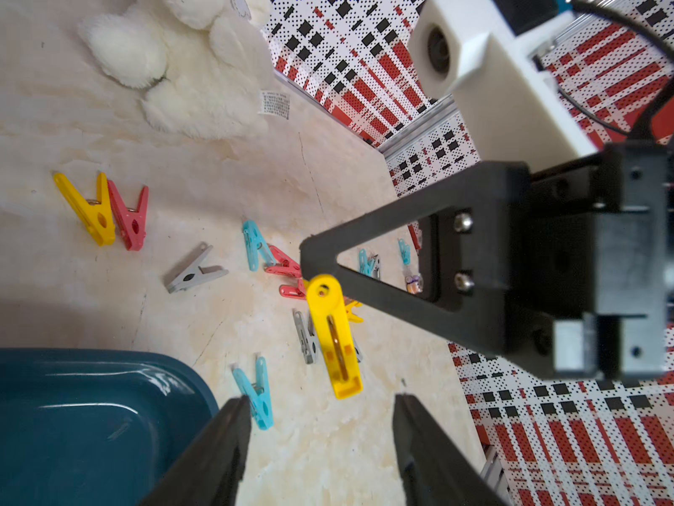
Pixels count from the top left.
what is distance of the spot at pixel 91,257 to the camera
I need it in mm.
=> 195mm
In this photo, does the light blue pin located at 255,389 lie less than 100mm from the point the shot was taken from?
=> Nope
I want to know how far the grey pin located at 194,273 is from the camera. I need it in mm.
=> 240mm
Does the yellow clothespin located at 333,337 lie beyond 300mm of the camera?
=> Nope
